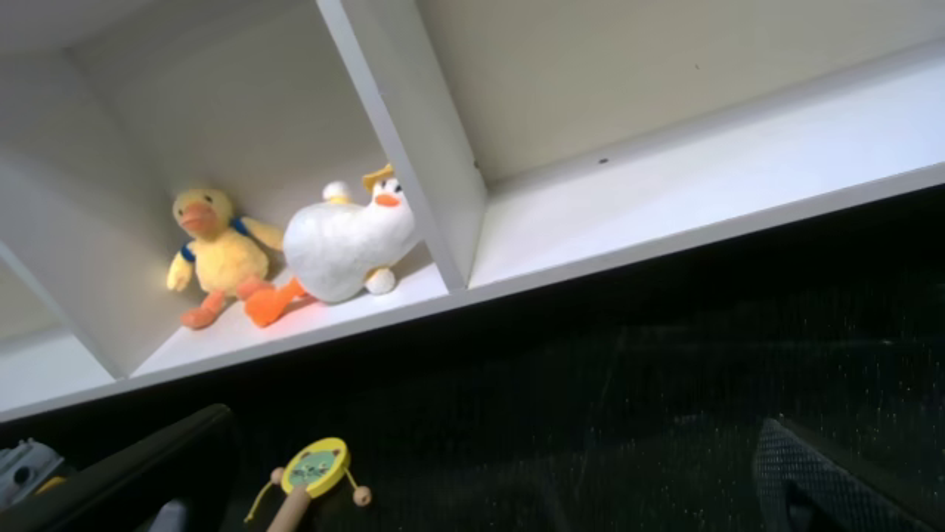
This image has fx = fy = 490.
Query: For someone behind the camera facing the same way, is the rattle on their left-hand side?
[1] no
[2] yes
Result: [2] yes
Query: If this image were spun half a turn, would the gripper appear right of the white plush duck @ <349, 238>?
[1] yes
[2] no
Result: [2] no
Query: Sorting by position in the frame with the highest in the image listed first, which of the rattle or the yellow plush duck @ <225, 253> comes first?
[1] the rattle
[2] the yellow plush duck
Result: [2] the yellow plush duck
Query: If this image were spun half a turn, would the gripper appear right of the white plush duck @ <349, 238>?
[1] yes
[2] no
Result: [2] no
Query: With y pointing up, when moving the mouse from the rattle to the yellow plush duck @ <225, 253>, is the vertical offset negative or positive?
[1] positive
[2] negative
Result: [1] positive
